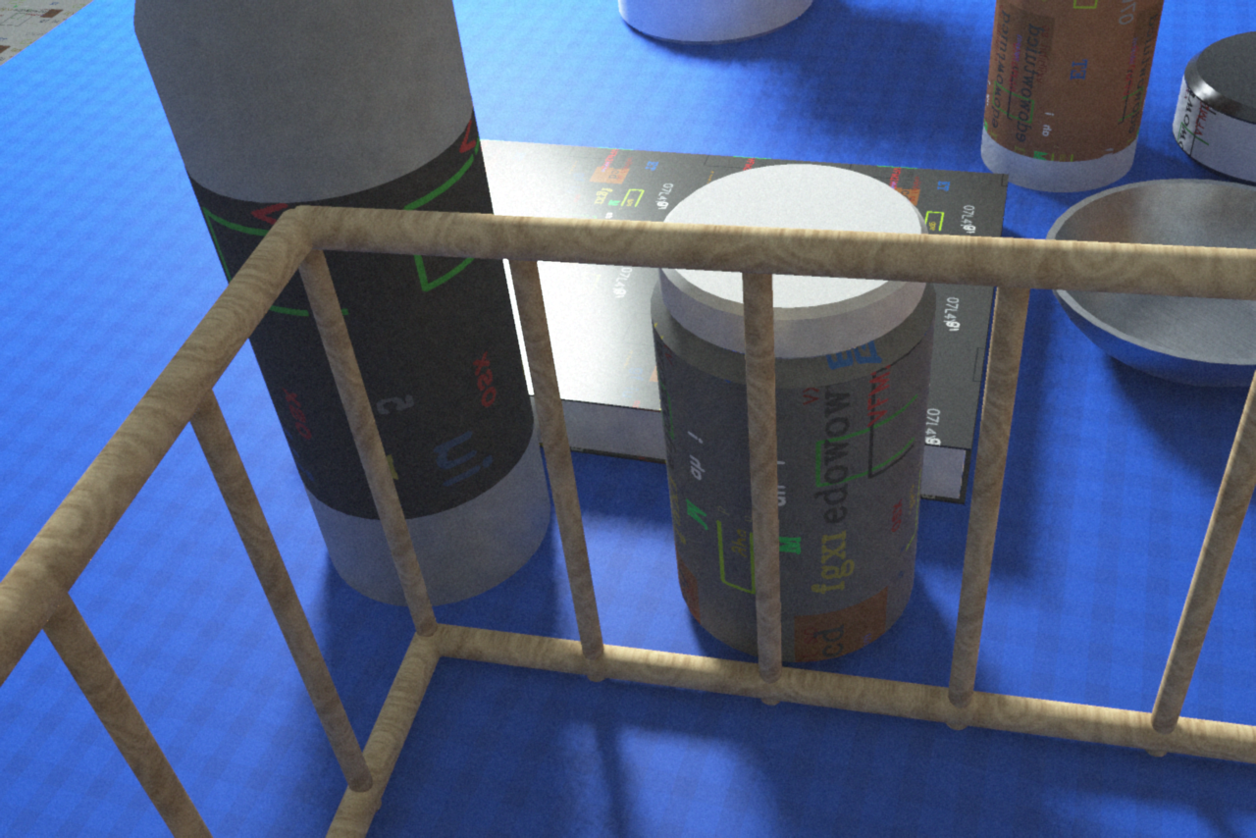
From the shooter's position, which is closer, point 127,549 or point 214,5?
point 214,5

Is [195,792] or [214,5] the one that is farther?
[195,792]

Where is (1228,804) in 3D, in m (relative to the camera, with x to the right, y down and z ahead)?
(0.155, 0.099, 0.326)

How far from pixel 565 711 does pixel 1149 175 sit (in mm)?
357

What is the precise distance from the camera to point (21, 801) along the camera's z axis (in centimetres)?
36.2

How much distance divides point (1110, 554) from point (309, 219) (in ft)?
0.85

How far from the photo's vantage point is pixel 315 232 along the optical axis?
28.0 cm

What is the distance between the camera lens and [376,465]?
0.33 m

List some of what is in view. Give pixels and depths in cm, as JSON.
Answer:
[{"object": "jar", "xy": [822, 419], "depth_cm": 30.3}]

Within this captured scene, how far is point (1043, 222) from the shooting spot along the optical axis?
1.730ft

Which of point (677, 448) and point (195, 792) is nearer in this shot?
point (677, 448)

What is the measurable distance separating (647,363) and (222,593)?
162 millimetres

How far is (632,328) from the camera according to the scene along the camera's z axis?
1.505ft

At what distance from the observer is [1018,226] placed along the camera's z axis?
0.53m

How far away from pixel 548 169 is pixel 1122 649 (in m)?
0.31

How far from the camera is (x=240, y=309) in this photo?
10.17 inches

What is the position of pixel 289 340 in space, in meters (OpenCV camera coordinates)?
(-0.089, -0.021, 0.335)

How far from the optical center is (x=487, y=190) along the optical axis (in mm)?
344
